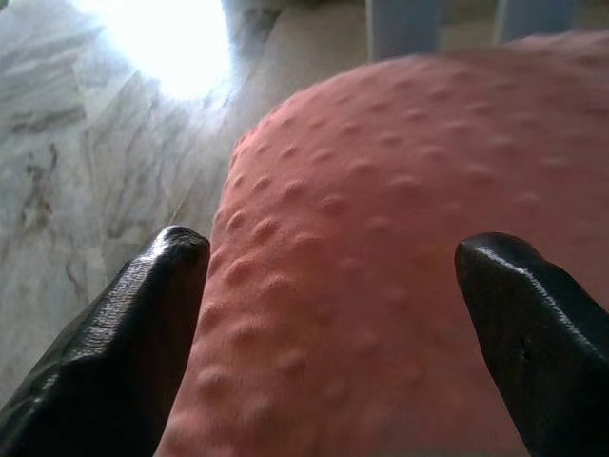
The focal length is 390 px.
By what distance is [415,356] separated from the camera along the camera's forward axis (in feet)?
0.362

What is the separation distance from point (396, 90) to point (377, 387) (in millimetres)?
146

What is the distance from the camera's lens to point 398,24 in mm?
240

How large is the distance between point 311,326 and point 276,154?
0.327 ft

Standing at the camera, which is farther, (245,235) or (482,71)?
(482,71)

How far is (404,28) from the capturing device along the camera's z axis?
0.240m

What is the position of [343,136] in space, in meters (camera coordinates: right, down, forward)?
(0.017, -0.044, 0.180)

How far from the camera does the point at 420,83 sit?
19.4 centimetres

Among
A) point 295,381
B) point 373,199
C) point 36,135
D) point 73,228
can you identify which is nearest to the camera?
point 295,381

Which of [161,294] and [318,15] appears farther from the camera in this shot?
[318,15]

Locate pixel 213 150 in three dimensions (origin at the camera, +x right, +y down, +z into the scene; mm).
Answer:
(-182, -154, 738)

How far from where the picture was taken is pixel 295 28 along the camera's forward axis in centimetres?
94.1

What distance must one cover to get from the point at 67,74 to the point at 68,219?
495 millimetres

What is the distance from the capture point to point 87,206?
71.1cm

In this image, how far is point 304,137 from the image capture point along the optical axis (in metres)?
0.193

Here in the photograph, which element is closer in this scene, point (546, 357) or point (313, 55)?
point (546, 357)

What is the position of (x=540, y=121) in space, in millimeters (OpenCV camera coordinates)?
(99, -47, 163)

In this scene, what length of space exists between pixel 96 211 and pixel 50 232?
0.085 meters

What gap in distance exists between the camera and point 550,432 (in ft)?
0.207

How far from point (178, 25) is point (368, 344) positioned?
1.156 m

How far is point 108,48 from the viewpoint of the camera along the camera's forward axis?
1.017 metres

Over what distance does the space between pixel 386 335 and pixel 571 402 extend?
0.196ft

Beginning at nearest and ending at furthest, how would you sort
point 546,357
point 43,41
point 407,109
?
point 546,357 < point 407,109 < point 43,41
